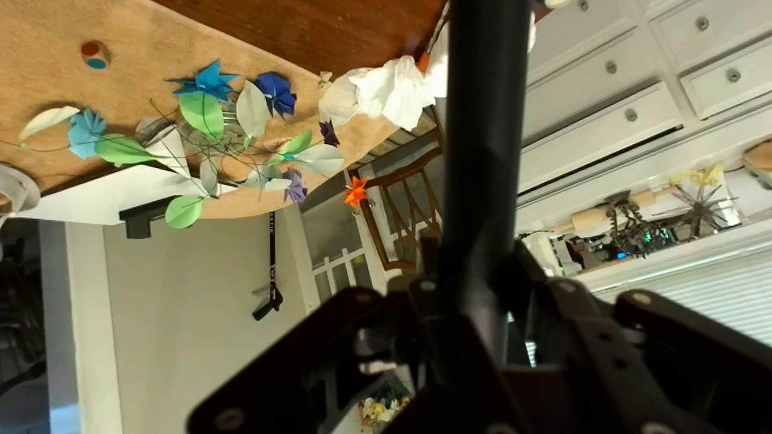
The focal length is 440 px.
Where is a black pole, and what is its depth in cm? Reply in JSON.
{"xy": [491, 22], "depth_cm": 12.5}
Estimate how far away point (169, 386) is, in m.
1.717
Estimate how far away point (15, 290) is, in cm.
223.9
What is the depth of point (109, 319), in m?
1.651
